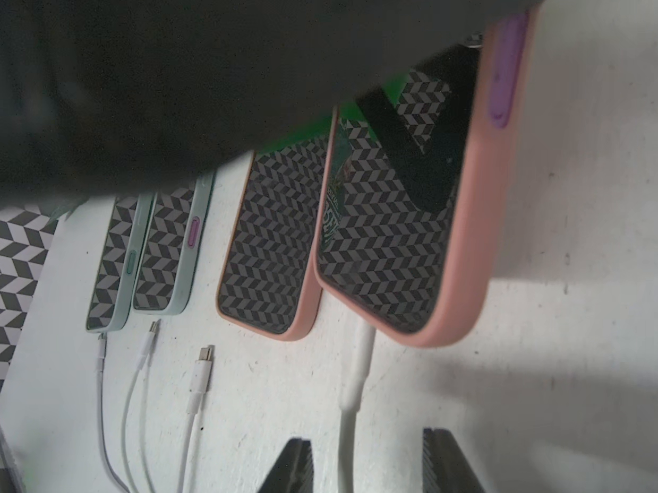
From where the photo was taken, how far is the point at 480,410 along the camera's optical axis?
10.8cm

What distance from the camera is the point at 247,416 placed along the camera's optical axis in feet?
0.56

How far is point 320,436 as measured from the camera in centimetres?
14.0

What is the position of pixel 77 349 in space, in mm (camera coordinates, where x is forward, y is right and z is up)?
(344, -242, -93)

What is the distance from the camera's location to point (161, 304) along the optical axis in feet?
0.78

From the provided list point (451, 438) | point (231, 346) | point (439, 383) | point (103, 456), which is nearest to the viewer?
point (451, 438)

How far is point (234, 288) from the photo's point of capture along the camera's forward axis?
0.596ft

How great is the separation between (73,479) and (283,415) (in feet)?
0.78

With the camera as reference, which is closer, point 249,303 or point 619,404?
point 619,404

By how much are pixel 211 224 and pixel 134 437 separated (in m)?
0.14

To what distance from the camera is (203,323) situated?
0.706 feet

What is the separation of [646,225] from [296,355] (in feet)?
0.42

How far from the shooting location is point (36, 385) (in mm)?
415

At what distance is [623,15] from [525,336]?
3.68 inches

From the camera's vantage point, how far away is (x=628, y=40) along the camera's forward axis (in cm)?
10.2

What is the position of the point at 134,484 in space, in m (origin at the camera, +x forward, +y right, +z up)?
(0.216, -0.117, -0.133)

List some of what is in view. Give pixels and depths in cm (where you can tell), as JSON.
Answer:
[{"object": "pink phone", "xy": [407, 243]}, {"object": "blurred dark mass", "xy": [80, 50]}, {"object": "pale green phone", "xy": [167, 254], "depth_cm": 24.7}, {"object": "charging cable", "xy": [354, 397]}]

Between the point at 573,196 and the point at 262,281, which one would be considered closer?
the point at 573,196
